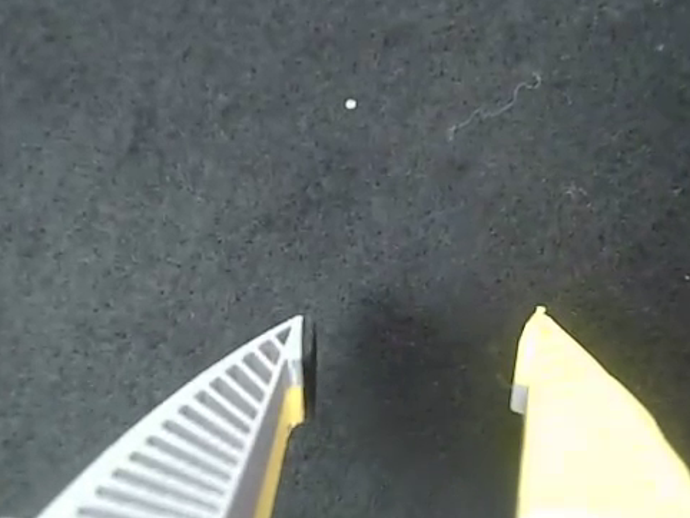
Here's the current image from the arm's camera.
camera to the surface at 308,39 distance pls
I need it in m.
0.135
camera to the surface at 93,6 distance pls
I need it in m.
0.137
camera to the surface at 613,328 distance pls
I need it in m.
0.136
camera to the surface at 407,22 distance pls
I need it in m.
0.133
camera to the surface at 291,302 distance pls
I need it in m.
0.140
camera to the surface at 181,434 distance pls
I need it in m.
0.097
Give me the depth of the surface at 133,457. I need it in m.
0.093
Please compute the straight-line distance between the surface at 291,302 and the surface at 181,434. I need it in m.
0.048
